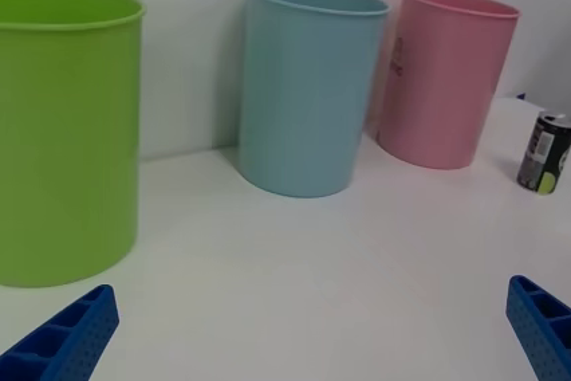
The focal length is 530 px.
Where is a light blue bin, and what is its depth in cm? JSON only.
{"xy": [310, 87], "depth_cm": 52.6}
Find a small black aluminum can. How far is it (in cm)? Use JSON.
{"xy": [546, 153], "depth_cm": 66.4}
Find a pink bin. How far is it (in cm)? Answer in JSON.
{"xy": [441, 75], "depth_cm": 65.1}
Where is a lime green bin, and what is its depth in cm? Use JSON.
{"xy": [58, 128], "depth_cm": 37.1}
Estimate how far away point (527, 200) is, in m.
0.66
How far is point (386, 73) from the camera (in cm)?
78.2
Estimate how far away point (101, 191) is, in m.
0.41
